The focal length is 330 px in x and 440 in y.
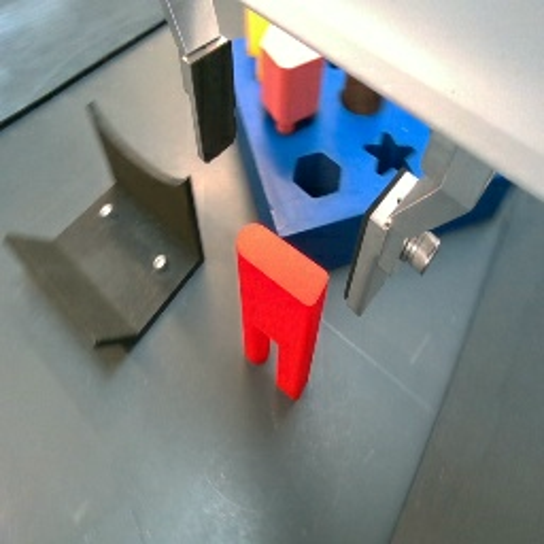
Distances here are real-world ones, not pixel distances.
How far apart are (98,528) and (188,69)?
21.1 centimetres

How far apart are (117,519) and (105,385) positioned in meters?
0.072

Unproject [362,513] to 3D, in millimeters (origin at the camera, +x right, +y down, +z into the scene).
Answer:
(62, 116, 212)

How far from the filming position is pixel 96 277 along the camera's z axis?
0.929 ft

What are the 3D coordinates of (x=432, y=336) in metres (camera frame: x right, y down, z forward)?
(0.135, 0.039, 0.267)

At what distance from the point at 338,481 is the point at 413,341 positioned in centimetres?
10.4

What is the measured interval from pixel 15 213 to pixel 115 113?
0.460 feet

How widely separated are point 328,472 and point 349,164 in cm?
18.4

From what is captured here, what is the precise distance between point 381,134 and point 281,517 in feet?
0.820

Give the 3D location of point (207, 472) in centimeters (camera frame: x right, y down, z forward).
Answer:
(-3.9, 10.2, 22.2)

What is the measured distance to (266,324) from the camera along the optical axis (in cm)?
20.2

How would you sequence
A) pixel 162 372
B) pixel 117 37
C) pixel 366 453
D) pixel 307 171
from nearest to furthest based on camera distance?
pixel 366 453 → pixel 162 372 → pixel 307 171 → pixel 117 37

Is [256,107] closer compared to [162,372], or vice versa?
[162,372]

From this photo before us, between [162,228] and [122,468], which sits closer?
[122,468]

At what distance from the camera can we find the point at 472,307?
28.0 cm

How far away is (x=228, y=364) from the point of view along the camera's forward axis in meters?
0.256

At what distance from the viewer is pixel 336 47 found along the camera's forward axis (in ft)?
0.258

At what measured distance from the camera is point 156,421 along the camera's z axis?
237 millimetres

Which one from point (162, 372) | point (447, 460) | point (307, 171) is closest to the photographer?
point (447, 460)

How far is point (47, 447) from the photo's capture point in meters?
0.228

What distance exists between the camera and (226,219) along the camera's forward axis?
323mm

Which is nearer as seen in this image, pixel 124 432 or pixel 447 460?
pixel 447 460

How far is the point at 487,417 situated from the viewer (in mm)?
207
